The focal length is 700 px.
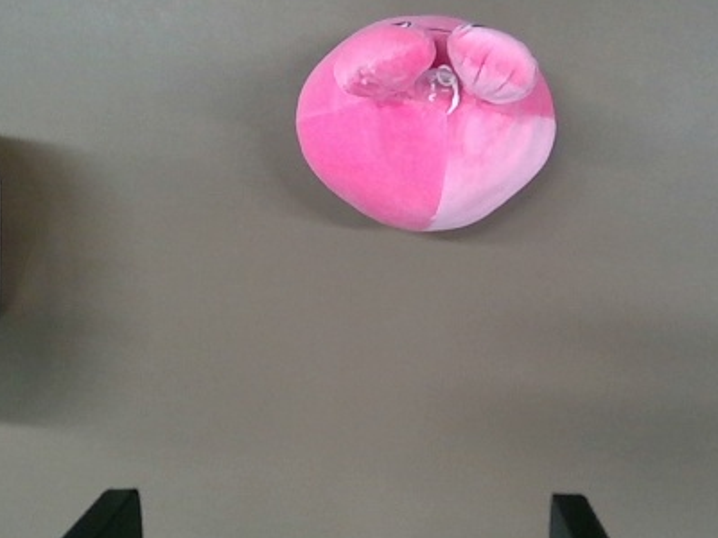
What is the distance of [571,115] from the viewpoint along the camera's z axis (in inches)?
22.17

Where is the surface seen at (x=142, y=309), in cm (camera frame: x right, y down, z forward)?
(-18.9, 3.5, 62.4)

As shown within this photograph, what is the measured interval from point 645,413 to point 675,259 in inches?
5.60

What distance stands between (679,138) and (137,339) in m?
0.50

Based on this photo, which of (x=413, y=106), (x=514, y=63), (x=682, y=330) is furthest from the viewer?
(x=682, y=330)

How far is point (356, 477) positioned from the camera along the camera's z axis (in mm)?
642

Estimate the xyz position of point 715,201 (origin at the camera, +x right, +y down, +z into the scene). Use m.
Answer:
(0.302, -0.057, 0.568)

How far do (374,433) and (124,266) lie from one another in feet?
0.87

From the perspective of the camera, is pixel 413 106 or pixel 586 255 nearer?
pixel 413 106

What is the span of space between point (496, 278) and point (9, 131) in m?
0.43

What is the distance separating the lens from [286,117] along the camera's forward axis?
58.1cm

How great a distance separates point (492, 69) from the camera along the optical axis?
386mm

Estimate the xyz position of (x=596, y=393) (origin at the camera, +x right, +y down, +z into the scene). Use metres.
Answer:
(0.213, 0.111, 0.609)

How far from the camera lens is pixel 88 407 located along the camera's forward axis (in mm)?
646

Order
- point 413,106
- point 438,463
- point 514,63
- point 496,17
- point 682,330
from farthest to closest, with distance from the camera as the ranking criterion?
point 438,463 > point 682,330 > point 496,17 > point 413,106 > point 514,63

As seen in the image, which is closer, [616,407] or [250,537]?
[616,407]

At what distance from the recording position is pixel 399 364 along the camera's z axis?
2.024 ft

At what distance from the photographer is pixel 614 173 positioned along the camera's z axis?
0.57 m

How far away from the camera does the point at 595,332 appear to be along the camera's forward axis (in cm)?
59.9

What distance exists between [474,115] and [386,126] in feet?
0.18

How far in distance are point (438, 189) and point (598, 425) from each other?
30.1cm

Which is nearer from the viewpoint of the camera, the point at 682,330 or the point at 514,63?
the point at 514,63

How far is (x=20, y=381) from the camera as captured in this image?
2.118 ft
